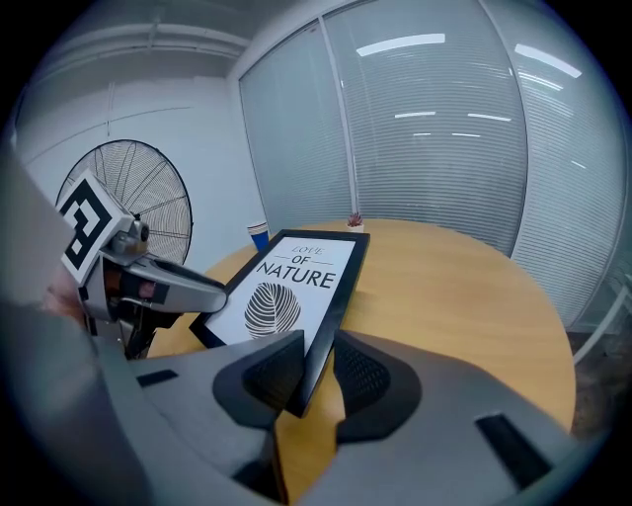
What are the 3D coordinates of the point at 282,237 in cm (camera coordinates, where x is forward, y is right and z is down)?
(24.2, -5.8, -2.9)

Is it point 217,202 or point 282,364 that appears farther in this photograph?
point 217,202

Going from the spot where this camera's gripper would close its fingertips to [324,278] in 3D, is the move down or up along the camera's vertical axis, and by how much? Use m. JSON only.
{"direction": "up", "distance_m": 0.027}

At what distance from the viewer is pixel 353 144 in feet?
2.78

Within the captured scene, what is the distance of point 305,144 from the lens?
3.363ft

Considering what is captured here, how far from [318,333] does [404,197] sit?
3.268ft

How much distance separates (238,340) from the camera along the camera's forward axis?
0.12 m

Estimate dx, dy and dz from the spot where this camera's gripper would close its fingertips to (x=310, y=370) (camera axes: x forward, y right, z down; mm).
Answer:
(1, 1, 43)

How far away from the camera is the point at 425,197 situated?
75.9 centimetres

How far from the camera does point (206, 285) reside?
14.0 cm

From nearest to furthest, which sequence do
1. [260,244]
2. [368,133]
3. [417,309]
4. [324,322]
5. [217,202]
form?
[324,322], [417,309], [260,244], [368,133], [217,202]

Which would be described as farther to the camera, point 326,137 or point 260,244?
point 326,137

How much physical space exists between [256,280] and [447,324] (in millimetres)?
288

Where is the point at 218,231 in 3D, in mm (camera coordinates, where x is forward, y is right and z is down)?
(1410, -1056, -248)

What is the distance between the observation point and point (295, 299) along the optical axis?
0.487 feet

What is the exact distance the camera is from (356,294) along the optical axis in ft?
0.91

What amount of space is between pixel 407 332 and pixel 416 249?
29.7 cm

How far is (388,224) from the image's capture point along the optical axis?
2.088ft

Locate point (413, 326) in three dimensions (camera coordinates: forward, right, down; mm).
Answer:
(190, 143, 108)

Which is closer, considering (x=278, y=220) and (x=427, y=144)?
(x=427, y=144)

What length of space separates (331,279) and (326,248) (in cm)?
5.3

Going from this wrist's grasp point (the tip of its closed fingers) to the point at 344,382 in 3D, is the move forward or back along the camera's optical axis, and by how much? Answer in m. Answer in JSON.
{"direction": "back", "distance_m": 0.025}

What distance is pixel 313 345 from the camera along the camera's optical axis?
0.12m

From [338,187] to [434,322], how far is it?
106.6 centimetres

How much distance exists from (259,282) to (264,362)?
0.12 meters

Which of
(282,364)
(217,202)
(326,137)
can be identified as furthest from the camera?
(217,202)

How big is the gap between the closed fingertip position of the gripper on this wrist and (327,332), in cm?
2.5
